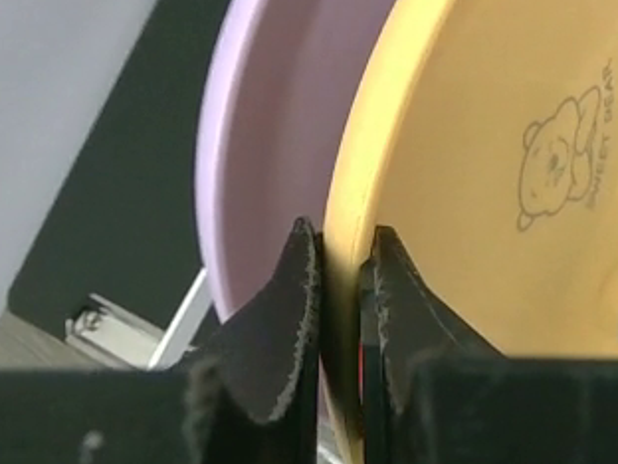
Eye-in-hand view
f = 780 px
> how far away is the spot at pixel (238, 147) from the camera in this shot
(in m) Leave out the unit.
0.184
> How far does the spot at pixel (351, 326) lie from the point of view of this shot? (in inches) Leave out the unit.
4.7
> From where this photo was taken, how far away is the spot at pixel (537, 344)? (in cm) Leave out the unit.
19.3
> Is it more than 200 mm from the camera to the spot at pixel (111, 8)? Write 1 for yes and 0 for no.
1
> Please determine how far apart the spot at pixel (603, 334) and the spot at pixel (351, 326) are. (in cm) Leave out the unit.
11.7
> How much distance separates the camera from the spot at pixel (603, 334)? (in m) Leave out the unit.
0.210
